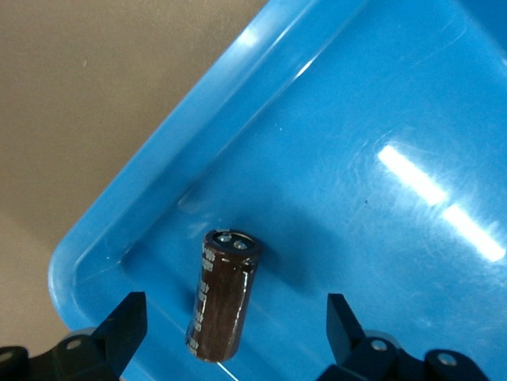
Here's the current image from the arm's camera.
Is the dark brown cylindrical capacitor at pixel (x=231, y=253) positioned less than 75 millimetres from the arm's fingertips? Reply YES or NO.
YES
